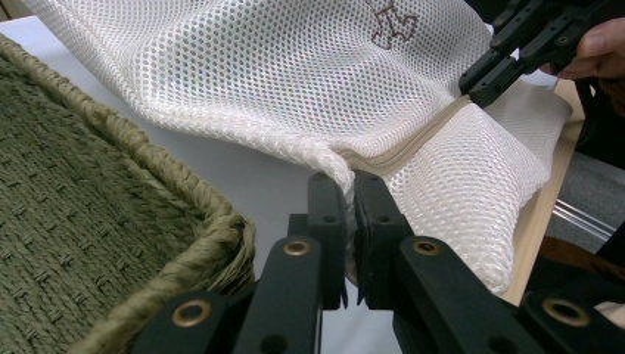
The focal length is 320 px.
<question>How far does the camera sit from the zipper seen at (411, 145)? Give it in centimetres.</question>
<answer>19.6 cm</answer>
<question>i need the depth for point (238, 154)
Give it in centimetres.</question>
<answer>24.8 cm</answer>
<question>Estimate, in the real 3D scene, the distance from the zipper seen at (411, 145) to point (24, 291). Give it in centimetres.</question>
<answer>22.6 cm</answer>
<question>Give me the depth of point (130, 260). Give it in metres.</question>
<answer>0.182 m</answer>
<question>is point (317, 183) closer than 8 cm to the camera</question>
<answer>no</answer>
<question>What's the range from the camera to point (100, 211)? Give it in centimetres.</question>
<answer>19.9 cm</answer>
